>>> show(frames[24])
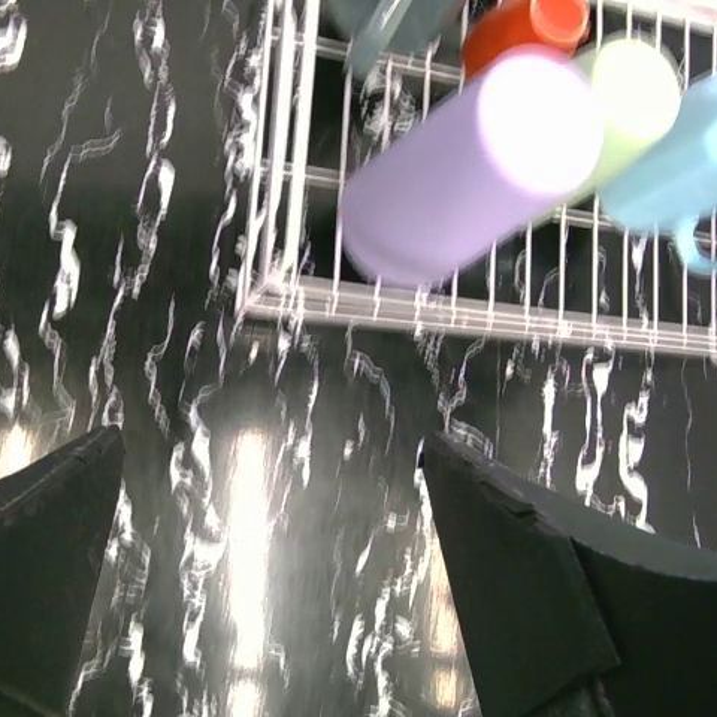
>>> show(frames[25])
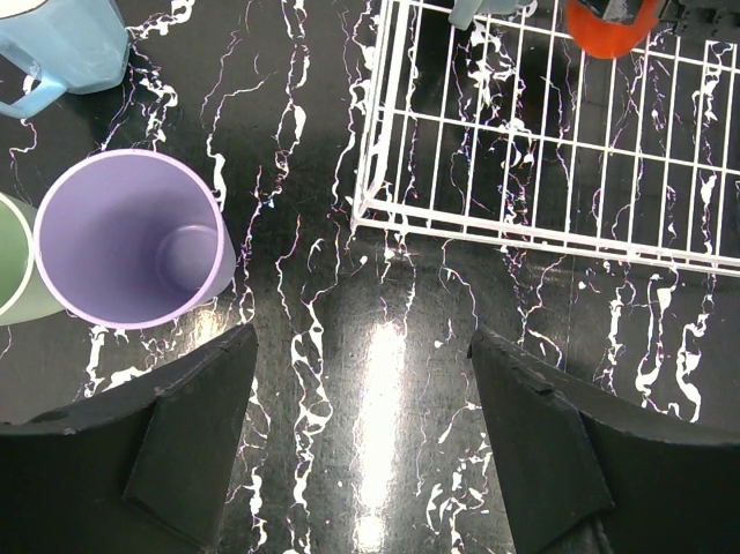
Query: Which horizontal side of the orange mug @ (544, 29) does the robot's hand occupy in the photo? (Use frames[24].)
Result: Left
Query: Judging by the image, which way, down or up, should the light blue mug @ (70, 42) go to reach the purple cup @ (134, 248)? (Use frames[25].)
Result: Down
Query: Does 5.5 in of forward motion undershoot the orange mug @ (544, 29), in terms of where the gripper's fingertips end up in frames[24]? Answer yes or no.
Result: Yes
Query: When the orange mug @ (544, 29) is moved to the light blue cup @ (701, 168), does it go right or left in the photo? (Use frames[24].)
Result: Right
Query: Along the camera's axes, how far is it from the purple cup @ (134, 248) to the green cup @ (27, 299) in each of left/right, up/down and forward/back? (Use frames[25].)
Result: Left 0.9 in, then down 1.3 in, then back 2.6 in
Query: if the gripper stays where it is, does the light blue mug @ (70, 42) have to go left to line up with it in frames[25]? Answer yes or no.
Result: No
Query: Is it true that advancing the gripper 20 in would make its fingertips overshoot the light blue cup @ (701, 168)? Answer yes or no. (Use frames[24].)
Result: Yes
